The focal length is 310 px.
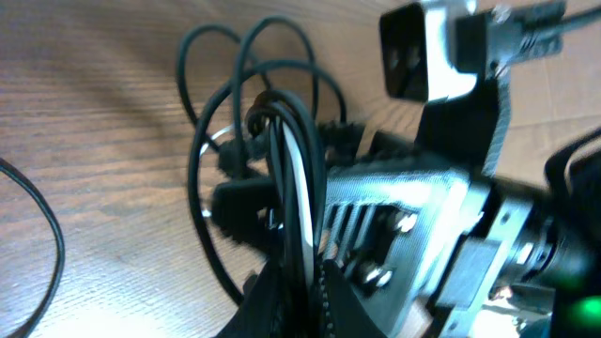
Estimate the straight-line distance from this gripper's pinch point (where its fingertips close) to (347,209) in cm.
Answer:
2.9

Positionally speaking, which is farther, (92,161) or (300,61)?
(300,61)

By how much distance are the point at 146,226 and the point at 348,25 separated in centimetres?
41.2

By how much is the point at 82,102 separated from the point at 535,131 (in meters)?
0.870

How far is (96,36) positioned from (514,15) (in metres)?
0.296

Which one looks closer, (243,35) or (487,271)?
(487,271)

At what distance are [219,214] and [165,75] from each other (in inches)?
9.40

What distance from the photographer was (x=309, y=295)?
83 millimetres

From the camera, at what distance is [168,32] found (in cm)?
29.5

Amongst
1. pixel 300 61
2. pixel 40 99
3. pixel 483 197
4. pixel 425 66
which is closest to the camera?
pixel 483 197

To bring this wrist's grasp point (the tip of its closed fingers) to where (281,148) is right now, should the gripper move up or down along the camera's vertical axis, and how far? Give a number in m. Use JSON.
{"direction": "up", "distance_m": 0.040}

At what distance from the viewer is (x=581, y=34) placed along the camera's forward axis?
61.8cm

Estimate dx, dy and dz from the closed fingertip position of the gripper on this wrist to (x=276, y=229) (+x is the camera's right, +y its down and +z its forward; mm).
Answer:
(-8, -13, 12)

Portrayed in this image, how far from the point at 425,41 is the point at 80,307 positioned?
297mm

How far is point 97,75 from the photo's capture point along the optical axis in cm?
25.4

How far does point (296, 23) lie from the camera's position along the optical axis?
410 mm

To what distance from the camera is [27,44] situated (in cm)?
22.6

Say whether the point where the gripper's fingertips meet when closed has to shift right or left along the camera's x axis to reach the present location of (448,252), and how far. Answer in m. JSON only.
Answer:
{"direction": "right", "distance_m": 0.051}

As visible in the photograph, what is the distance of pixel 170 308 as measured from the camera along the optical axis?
0.280m

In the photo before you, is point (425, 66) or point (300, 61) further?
point (300, 61)

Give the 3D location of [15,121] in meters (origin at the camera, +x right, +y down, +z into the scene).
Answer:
(-0.208, -0.035, 0.218)

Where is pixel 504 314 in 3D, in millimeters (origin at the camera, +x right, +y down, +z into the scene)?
(1739, 1246, 2596)

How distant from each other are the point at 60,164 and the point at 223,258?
16.6 cm

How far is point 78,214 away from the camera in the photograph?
0.239 m

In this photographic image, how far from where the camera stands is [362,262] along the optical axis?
11.3 centimetres

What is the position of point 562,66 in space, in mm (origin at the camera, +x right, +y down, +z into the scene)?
(562, -223, 651)

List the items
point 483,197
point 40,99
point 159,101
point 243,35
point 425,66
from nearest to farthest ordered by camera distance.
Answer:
point 483,197
point 425,66
point 40,99
point 159,101
point 243,35
